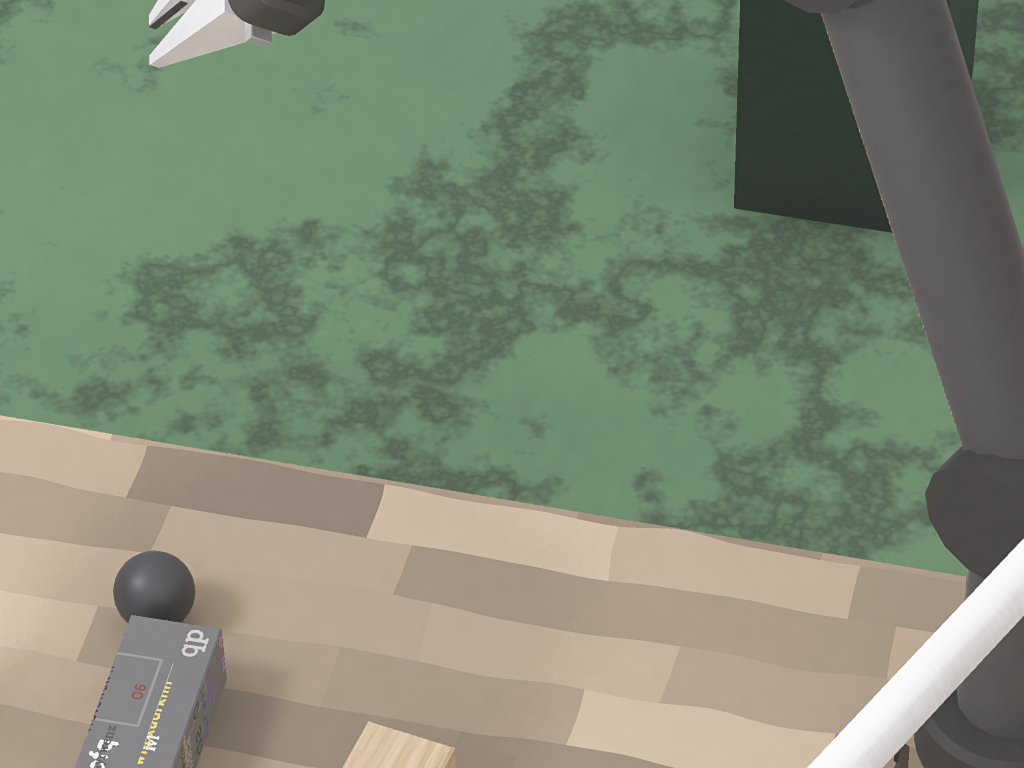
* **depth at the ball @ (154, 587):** 2.0 metres
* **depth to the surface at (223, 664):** 2.0 metres
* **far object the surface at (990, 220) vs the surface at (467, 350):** the surface at (467, 350)
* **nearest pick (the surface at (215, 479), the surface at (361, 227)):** the surface at (215, 479)
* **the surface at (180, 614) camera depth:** 2.1 metres
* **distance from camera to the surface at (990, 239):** 1.8 metres
